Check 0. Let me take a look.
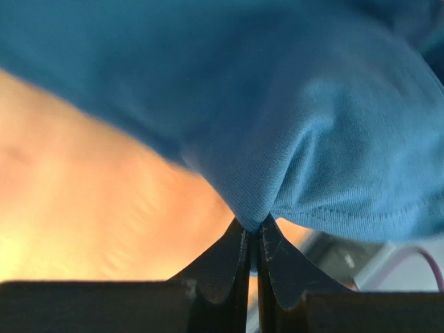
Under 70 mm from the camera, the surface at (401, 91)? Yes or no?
No.
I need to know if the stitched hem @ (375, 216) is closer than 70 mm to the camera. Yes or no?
No.
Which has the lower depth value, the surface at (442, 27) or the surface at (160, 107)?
Closer: the surface at (442, 27)
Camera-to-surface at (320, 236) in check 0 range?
376 mm.
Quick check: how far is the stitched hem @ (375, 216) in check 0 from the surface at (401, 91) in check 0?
I'd say 50 mm.
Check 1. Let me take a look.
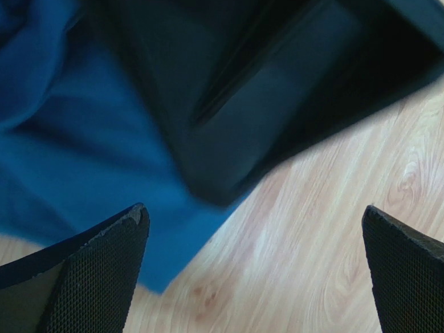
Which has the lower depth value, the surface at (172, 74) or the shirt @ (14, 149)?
It's the surface at (172, 74).
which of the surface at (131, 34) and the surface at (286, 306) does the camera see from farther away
Probably the surface at (286, 306).
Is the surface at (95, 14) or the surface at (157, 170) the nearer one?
It's the surface at (95, 14).
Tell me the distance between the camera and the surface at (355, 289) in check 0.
Estimated at 461 mm.
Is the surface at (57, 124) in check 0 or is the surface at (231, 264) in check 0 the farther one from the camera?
That's the surface at (57, 124) in check 0.
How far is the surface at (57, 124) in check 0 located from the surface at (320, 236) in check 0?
Straight line: 273 mm.
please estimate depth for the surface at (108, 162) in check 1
203 mm or so.
